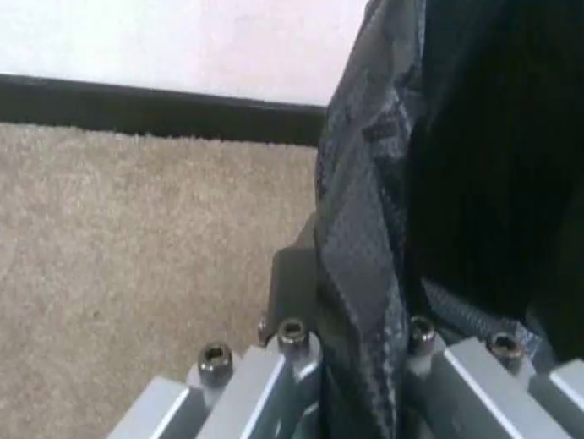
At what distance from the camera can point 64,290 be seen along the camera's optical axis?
0.440m

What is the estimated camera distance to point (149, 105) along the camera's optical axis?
526 mm

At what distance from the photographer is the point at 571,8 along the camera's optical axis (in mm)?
126

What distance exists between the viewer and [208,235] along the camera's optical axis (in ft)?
1.650

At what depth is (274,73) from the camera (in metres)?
0.527

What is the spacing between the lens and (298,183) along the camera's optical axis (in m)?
0.567

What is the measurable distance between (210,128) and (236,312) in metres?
0.200

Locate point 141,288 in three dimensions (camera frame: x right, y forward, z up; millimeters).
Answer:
(-165, 457, -56)

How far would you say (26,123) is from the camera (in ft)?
1.707

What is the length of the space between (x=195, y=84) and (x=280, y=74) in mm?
108

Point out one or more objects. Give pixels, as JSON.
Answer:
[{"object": "trash bag", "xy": [372, 235]}]

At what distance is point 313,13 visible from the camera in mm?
480

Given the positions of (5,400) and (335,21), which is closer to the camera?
(5,400)

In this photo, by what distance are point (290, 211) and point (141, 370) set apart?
0.229 meters

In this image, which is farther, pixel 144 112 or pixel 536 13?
pixel 144 112

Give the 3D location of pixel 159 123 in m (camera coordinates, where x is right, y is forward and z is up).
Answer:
(-0.175, 0.544, 0.095)

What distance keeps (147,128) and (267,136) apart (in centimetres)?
16.0

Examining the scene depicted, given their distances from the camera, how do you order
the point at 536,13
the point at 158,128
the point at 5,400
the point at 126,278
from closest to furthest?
1. the point at 536,13
2. the point at 5,400
3. the point at 126,278
4. the point at 158,128
